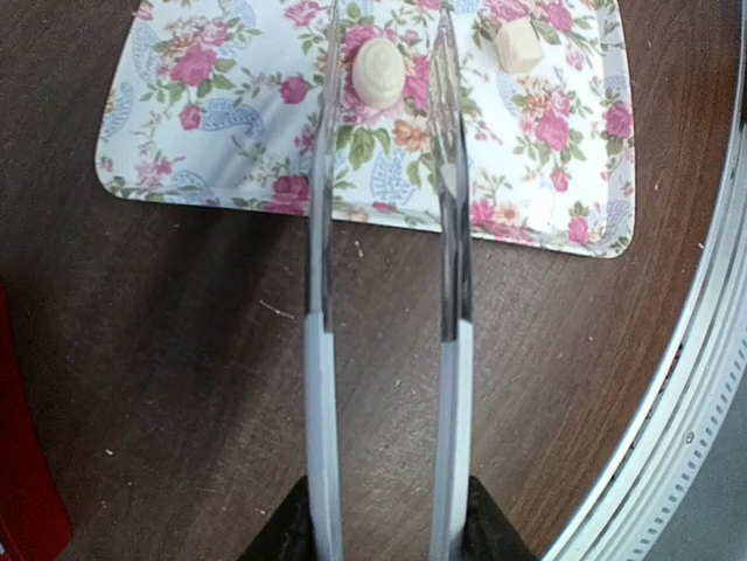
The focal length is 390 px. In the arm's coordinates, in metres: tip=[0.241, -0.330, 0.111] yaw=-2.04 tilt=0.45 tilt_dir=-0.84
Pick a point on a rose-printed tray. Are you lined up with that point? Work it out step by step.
Rose-printed tray: pixel (211, 113)
Going straight down, the gripper lands at: (353, 395)
Error right in the picture ~ -0.074 m
Error up in the picture ~ 0.141 m
Picture right, in the arm's axes = (cos(yaw), sin(yaw)) = (cos(-2.04), sin(-2.04)) = (-0.452, -0.892)
Picture up, in the arm's axes = (-sin(yaw), cos(yaw)) = (0.892, -0.452)
Move = error right * picture right + error up * picture up = -0.074 * (-0.452, -0.892) + 0.141 * (0.892, -0.452) = (0.159, 0.002) m
Target = tip + move = (0.241, -0.330) + (0.159, 0.002) = (0.400, -0.328) m
Length of the move = sqrt(0.159**2 + 0.002**2) = 0.159 m
Lined up (within 0.02 m)? 0.159 >= 0.02, so no
